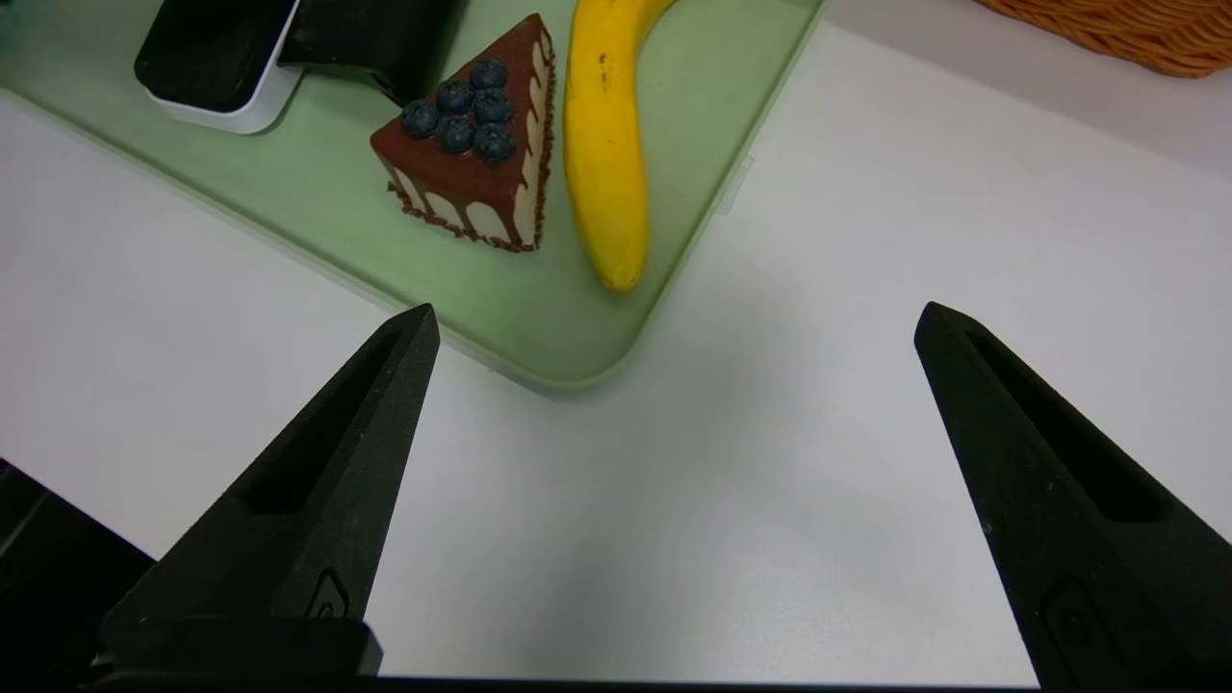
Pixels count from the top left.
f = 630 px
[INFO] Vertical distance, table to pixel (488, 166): 1.8 inches
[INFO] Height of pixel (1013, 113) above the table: 0.0 inches
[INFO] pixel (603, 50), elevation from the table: 1.6 inches
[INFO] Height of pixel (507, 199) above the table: 1.7 inches
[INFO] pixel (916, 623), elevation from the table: 0.0 inches
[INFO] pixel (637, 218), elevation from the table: 1.2 inches
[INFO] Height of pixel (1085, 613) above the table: 7.4 inches
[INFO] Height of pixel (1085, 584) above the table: 7.4 inches
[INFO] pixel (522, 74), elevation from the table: 1.8 inches
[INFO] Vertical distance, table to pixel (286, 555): 7.6 inches
